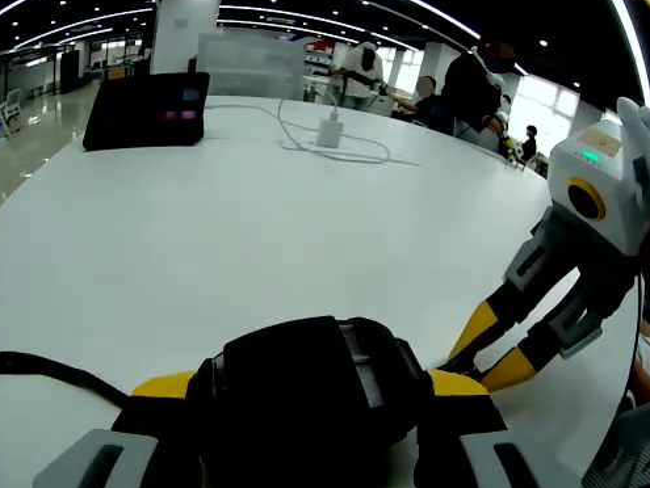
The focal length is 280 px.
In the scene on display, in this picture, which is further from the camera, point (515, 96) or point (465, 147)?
point (515, 96)

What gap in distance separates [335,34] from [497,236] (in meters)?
6.764

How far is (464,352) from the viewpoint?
167 mm

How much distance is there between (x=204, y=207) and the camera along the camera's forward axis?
275mm

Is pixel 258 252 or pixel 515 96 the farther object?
pixel 515 96

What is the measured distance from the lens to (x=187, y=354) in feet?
0.479

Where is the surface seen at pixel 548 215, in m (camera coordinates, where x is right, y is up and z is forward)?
(0.164, 0.021, 0.154)

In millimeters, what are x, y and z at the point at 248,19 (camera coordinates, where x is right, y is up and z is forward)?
(-1718, 5222, 4683)

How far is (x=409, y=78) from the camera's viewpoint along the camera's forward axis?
5.464 meters

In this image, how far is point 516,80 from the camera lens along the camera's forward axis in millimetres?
4161

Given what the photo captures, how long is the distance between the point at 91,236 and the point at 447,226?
17.01 inches

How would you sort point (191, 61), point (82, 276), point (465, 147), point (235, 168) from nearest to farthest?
1. point (82, 276)
2. point (235, 168)
3. point (465, 147)
4. point (191, 61)

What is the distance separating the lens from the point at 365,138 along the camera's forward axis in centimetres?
67.8

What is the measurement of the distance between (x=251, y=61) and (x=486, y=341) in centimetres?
117.5

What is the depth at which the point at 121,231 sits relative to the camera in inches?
8.49

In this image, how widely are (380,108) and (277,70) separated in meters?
2.359

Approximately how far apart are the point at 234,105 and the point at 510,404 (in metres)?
0.907

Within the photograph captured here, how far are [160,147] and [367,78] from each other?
102.12 inches

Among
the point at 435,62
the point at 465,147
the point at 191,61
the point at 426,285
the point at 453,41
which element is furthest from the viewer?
the point at 435,62

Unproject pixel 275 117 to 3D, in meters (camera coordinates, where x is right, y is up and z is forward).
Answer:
(-0.131, 0.337, 0.676)

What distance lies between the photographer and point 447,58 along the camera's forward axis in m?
4.772

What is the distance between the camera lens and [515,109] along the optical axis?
4.350m

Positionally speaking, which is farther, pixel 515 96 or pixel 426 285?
pixel 515 96
